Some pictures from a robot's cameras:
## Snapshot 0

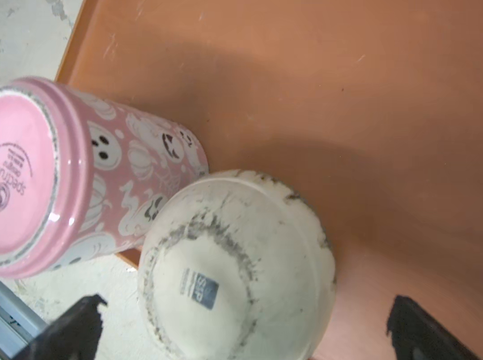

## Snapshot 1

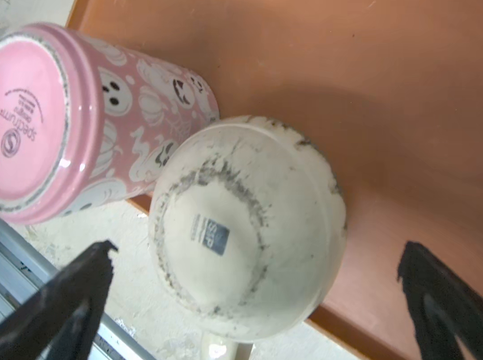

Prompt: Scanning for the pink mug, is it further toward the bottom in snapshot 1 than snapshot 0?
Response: no

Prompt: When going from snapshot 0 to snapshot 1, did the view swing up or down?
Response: down

